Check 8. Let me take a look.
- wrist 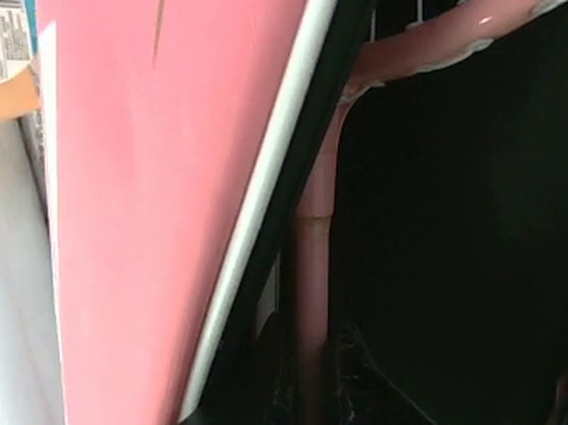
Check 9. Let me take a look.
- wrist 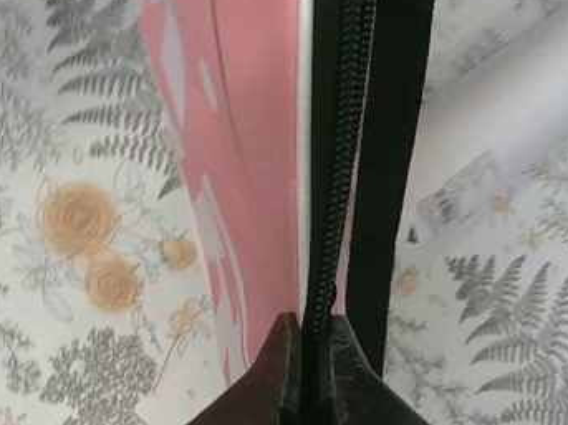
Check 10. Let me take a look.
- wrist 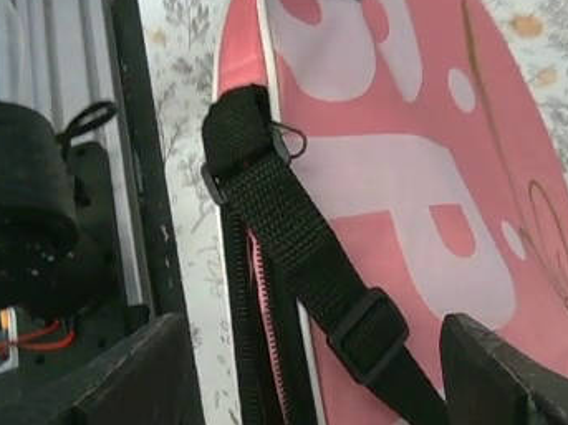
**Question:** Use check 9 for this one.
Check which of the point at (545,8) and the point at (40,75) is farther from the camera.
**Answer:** The point at (545,8)

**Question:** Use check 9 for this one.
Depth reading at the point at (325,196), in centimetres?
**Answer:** 12.8cm

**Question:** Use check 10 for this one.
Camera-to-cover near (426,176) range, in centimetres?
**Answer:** 22.1cm

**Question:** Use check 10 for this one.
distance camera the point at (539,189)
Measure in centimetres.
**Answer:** 30.6cm

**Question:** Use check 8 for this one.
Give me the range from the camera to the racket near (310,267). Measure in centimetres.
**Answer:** 12.1cm

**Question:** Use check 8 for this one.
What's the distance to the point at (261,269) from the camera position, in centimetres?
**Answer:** 9.6cm

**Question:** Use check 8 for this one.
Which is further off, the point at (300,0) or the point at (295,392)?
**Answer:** The point at (295,392)

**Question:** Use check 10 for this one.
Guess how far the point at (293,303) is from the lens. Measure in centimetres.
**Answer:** 17.6cm

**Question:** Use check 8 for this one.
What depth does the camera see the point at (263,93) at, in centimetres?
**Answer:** 8.3cm

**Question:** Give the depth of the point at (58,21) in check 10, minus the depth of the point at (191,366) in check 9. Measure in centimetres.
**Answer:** 17.5cm

